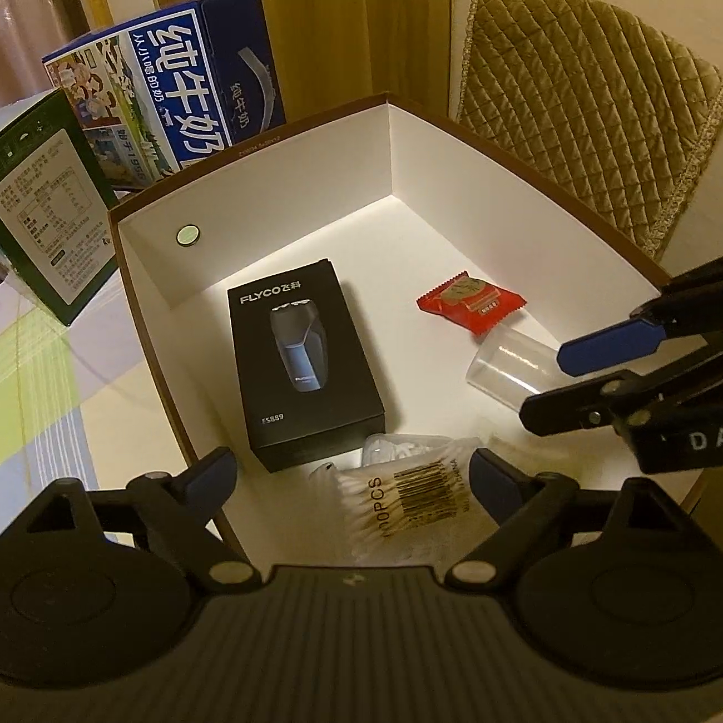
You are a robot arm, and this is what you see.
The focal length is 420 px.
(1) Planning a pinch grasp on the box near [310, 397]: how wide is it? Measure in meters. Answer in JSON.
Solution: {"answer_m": 0.078}
